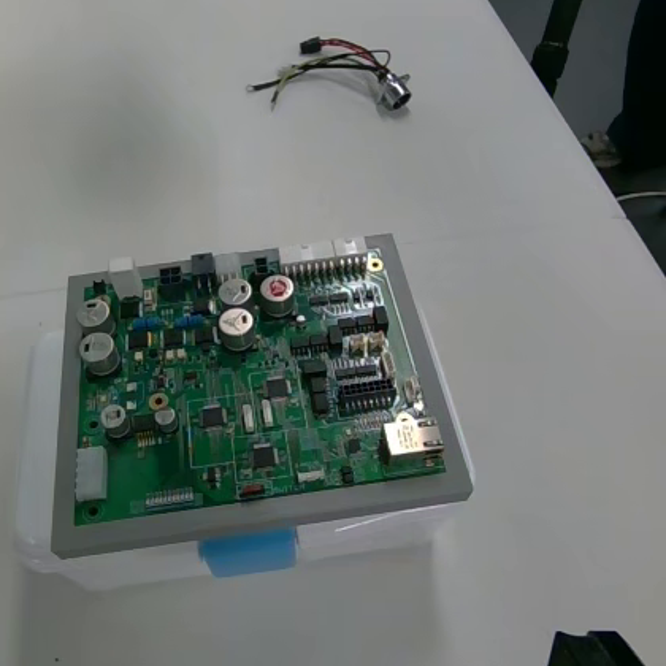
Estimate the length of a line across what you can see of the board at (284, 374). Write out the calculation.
Actual span ≈ 16.9 cm
Edges: (79, 402), (412, 357)
Span in the image = √((412 - 79)² + (402 - 357)²) = 336 px
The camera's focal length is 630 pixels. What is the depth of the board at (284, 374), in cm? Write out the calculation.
Distance from the camera = focal length × actual span / span in the image = 630 × 16.9 / 336 = 31.7 cm
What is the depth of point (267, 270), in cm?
34.3
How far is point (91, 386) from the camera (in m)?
0.316
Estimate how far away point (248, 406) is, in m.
0.307
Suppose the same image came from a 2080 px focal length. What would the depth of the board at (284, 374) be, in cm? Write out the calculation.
Distance from the camera = focal length × actual span / span in the image = 2080 × 16.9 / 336 = 104.6 cm
